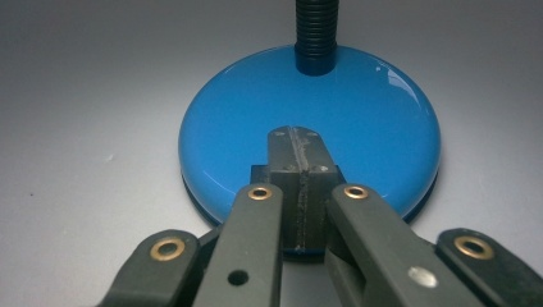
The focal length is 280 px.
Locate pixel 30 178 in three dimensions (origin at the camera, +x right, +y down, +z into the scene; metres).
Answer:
(-0.144, 0.015, 0.165)

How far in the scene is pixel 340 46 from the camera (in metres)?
0.177

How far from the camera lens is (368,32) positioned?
228 mm

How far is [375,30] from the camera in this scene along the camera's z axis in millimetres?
231

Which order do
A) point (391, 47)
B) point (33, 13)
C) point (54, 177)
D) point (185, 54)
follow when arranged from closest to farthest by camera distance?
point (54, 177) < point (391, 47) < point (185, 54) < point (33, 13)

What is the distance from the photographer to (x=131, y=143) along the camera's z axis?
17.5cm

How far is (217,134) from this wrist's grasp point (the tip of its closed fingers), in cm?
4.8

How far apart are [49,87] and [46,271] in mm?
160

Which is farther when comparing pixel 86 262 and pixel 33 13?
pixel 33 13

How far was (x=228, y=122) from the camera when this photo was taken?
14.5 centimetres

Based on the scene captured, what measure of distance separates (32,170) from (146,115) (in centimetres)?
7.4

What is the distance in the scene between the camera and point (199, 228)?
5.36 inches

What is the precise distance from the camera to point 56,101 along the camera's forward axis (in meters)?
0.210

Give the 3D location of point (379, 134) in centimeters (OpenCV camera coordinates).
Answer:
(5.2, -0.9, 13.2)

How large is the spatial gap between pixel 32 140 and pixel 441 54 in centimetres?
29.4

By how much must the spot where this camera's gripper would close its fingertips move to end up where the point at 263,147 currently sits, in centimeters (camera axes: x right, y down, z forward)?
(-1.3, -0.9, 2.0)

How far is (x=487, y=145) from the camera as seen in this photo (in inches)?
5.97

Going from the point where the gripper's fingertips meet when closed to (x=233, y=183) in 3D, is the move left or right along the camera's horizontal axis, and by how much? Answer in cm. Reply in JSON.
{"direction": "left", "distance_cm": 2.5}

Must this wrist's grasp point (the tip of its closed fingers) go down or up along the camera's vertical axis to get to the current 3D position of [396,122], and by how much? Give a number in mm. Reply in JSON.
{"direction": "up", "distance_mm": 22}

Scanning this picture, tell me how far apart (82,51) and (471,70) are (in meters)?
0.320

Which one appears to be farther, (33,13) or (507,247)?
(33,13)

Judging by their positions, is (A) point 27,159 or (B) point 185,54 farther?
(B) point 185,54

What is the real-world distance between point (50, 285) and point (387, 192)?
15.5 cm

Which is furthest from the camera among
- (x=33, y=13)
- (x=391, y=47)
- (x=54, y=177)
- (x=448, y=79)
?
(x=33, y=13)

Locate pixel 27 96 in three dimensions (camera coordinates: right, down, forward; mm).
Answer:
(-191, -45, 217)

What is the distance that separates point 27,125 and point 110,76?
0.067 m

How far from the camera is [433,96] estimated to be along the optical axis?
7.02 inches
